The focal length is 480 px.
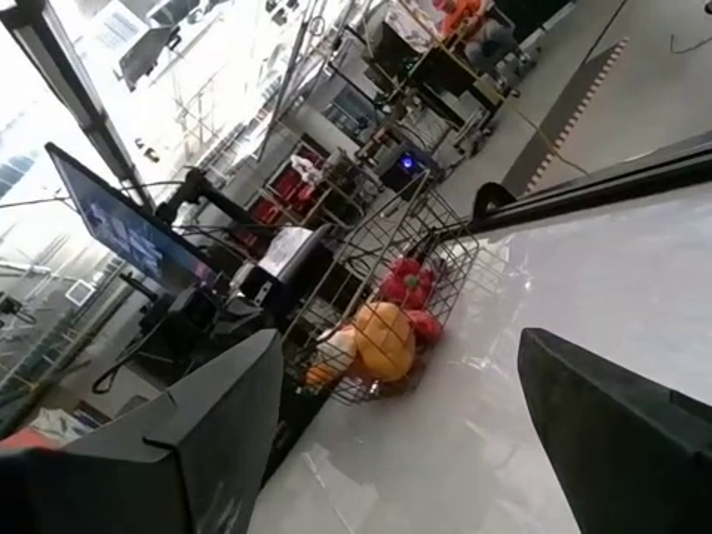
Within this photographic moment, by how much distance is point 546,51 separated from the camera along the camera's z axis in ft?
17.01

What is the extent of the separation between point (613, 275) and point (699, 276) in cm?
7.7

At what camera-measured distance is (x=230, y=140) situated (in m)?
4.79

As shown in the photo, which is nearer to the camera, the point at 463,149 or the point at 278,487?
the point at 278,487

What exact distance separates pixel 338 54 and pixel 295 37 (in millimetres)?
458

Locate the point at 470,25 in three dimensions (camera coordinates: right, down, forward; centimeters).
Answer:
(112.2, -235.7, 470.2)

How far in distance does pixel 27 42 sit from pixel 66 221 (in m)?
2.41

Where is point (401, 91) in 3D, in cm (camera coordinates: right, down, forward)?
(44.2, -172.4, 473.3)

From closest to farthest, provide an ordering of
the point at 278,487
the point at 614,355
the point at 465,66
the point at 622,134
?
the point at 614,355
the point at 278,487
the point at 622,134
the point at 465,66

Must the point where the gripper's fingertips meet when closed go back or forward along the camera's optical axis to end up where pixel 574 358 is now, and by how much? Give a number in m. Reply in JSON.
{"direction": "back", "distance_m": 0.021}

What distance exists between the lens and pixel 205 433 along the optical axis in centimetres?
6.6

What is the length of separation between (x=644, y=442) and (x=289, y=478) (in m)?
0.67

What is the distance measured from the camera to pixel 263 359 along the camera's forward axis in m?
0.09

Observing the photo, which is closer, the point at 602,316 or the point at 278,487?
the point at 602,316

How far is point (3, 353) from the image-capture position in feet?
13.92

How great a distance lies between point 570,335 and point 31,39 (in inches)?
107.27

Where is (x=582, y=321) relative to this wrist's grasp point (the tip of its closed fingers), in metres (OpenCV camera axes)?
(0.170, 0.024, 0.274)

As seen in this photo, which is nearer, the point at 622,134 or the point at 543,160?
the point at 622,134

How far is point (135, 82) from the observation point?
4.03m

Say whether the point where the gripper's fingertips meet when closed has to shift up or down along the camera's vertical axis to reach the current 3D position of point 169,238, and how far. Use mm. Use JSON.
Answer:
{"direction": "up", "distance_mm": 86}

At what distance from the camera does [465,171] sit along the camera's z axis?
476.5 centimetres

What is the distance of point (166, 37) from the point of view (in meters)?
4.11

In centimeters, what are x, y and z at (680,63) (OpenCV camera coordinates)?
(180.7, -113.8, 266.8)

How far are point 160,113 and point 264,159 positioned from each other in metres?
1.06

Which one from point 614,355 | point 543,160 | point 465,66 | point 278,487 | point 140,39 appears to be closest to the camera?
point 614,355

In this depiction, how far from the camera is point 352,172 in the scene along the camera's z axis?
5136 mm

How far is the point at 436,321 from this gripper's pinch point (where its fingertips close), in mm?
502
